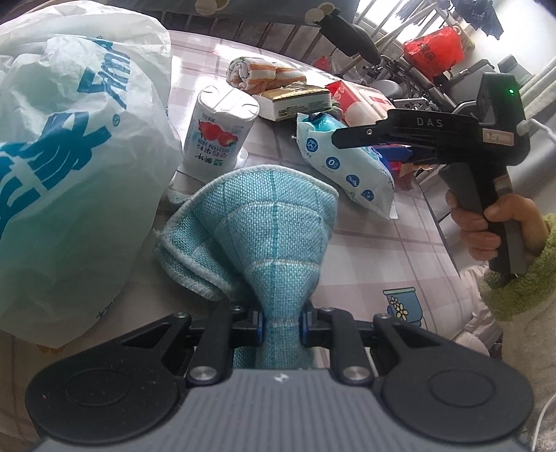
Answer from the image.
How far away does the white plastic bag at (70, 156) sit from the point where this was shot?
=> 0.055 m
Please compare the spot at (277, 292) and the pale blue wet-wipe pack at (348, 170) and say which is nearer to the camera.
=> the spot at (277, 292)
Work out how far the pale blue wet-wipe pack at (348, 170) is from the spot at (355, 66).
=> 1.355 m
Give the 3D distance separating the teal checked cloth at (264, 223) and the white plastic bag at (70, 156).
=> 0.088 m
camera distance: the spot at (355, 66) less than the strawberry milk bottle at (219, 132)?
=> no
